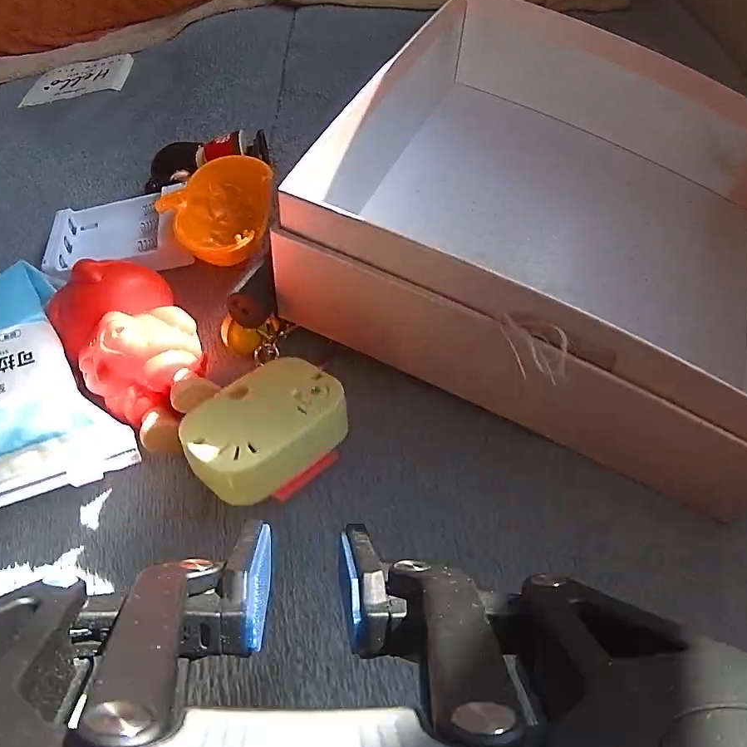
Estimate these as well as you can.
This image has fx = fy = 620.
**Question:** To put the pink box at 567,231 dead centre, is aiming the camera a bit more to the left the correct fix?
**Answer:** No

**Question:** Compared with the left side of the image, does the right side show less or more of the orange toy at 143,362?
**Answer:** Less

